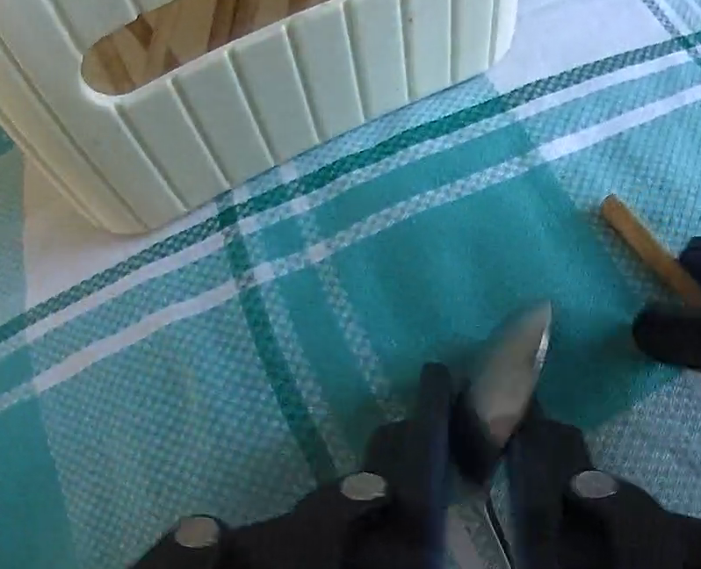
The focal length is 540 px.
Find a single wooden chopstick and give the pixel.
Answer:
[621,219]

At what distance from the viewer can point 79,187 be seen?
0.134 metres

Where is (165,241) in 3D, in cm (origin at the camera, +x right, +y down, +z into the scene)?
(-5.6, -1.2, 15.5)

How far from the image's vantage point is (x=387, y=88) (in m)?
0.149

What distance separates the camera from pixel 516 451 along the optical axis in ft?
0.306

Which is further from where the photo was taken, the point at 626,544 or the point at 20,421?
the point at 20,421

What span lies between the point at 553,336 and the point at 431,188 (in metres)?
0.053

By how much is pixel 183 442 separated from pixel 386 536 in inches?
2.86

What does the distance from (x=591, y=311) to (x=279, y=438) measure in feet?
0.274

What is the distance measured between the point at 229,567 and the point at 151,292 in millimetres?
94

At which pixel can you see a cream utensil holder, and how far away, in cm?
(299, 99), 14.0 cm

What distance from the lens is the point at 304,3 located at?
0.114 metres

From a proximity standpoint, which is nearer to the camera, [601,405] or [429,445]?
[429,445]

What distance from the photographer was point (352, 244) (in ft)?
0.475

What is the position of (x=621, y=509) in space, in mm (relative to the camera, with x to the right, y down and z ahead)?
(38, 35, 69)

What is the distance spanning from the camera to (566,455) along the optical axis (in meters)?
0.087

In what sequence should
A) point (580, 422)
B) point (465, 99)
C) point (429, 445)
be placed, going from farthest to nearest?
point (465, 99) → point (580, 422) → point (429, 445)

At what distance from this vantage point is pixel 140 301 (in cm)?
14.8

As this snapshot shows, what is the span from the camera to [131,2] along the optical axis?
0.094 meters

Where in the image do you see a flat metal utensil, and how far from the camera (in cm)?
(521, 354), 10.5 cm
